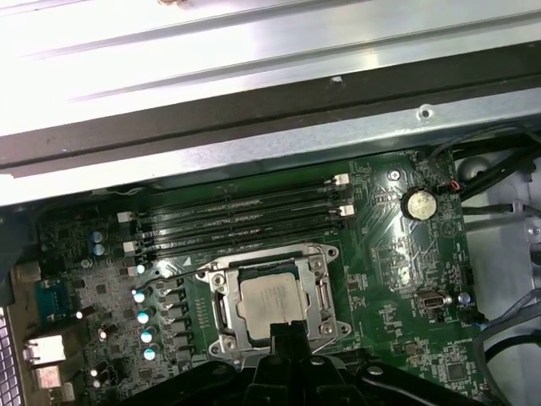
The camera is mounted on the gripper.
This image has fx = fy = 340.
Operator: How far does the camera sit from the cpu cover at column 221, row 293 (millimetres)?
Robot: About 238 mm
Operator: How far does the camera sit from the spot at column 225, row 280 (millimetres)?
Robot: About 235 mm
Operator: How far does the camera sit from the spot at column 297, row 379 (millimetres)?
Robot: About 107 mm
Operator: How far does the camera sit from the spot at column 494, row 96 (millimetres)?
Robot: About 87 mm
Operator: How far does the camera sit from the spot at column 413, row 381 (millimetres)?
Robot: About 96 mm
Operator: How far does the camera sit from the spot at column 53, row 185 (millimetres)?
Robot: About 90 mm
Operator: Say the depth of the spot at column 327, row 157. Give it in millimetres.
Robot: About 228 mm
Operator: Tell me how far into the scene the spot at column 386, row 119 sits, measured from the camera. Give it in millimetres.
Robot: About 88 mm
